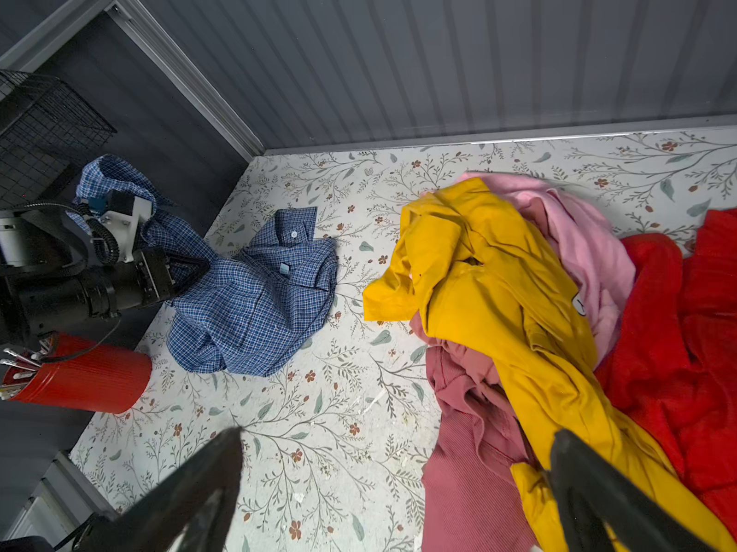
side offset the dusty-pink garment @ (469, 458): Right: 7.0cm.
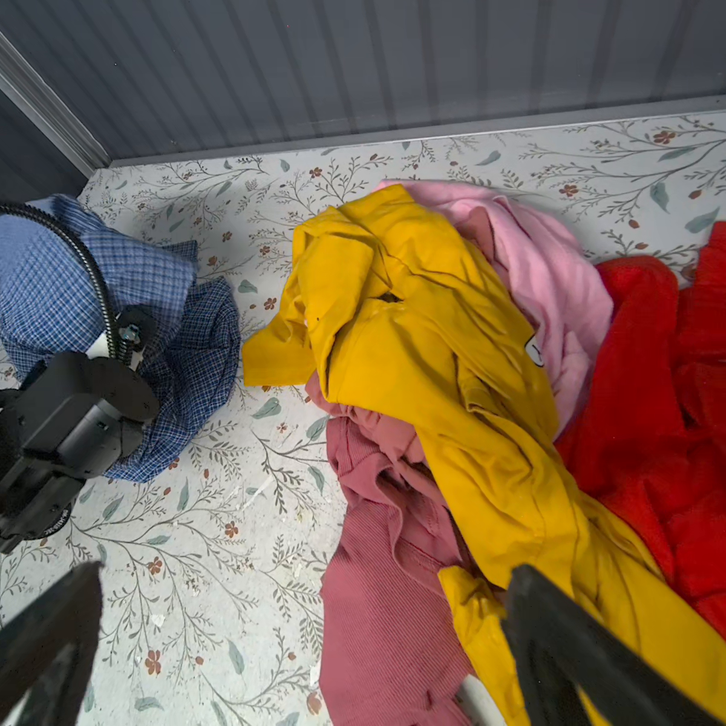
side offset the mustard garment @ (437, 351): Right: 9.3cm.
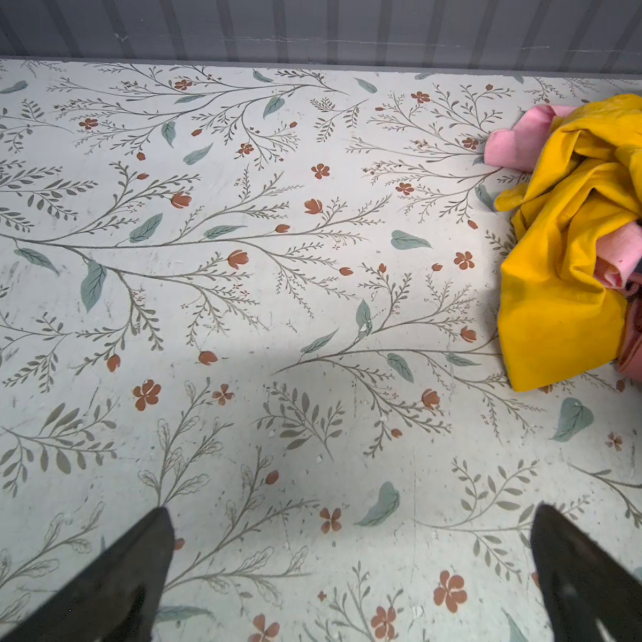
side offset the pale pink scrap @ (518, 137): Right: 15.4cm.
